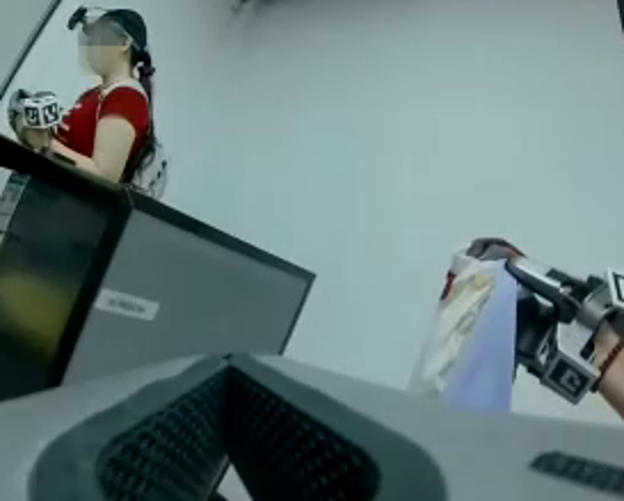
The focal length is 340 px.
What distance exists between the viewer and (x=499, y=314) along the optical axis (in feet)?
1.38

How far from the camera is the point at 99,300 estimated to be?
0.27 metres

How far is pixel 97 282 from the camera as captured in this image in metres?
0.27

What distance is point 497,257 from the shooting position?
0.47 meters

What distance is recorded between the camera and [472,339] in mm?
425

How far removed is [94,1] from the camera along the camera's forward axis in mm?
1331

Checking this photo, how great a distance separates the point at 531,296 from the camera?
17.87 inches

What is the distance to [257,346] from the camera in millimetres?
507

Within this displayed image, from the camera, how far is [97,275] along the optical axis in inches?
10.72

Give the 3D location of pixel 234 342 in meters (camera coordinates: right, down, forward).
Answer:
(-0.101, 0.126, 0.459)
